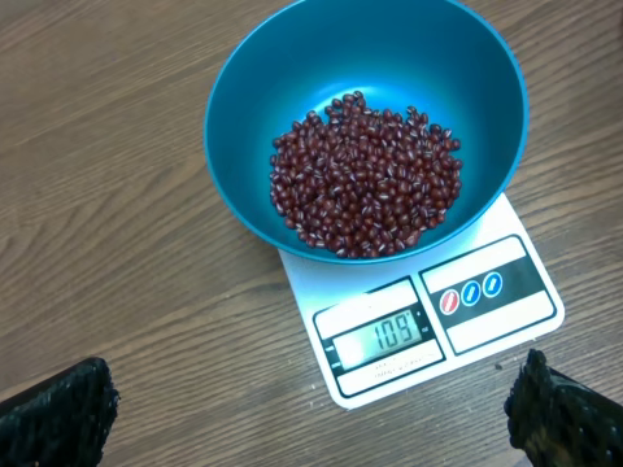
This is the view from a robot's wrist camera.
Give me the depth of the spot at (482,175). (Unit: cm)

24.0

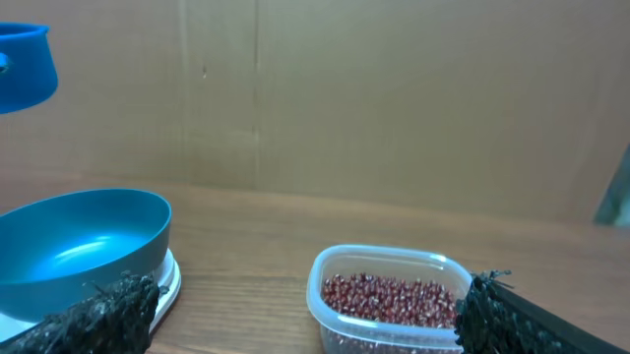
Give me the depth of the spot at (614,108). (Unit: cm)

53.9

